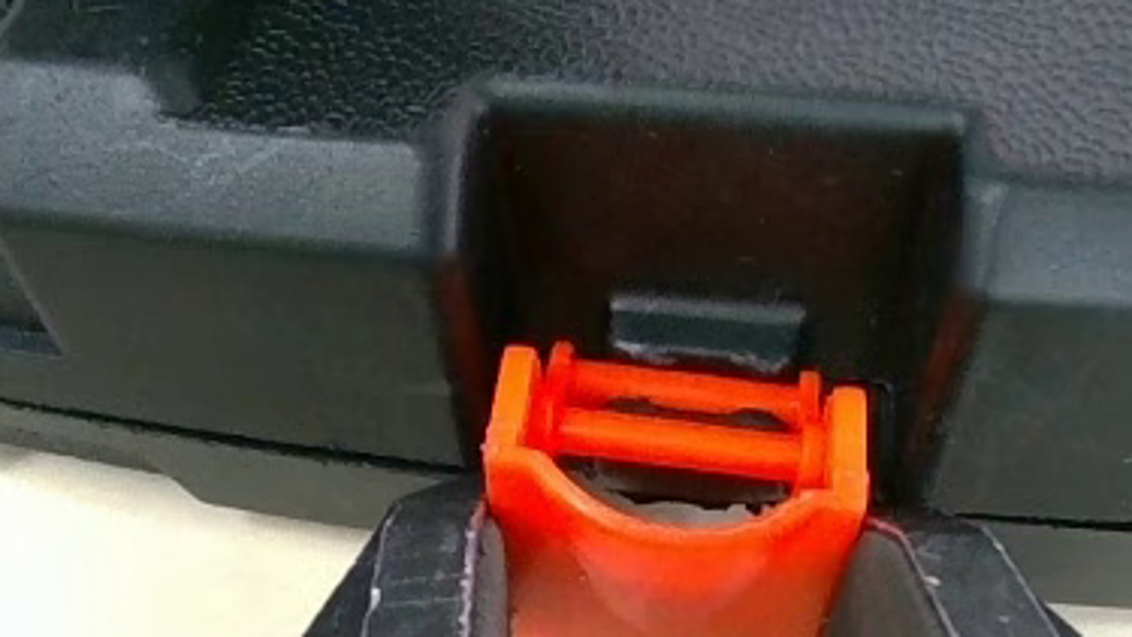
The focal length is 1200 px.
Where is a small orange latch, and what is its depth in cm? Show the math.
Position in the image: (605, 581)
Edge pixels: (486, 484), (857, 534)
Size in the image = √((857 - 486)² + (534 - 484)²) = 374 px
Actual size ≈ 2.8 cm
Depth = focal length · actual size / size in the image = 1200 · 2.8 / 374 = 9.0 cm
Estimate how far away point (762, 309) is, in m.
0.095
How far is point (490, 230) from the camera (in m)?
0.090
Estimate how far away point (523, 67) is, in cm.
8.8
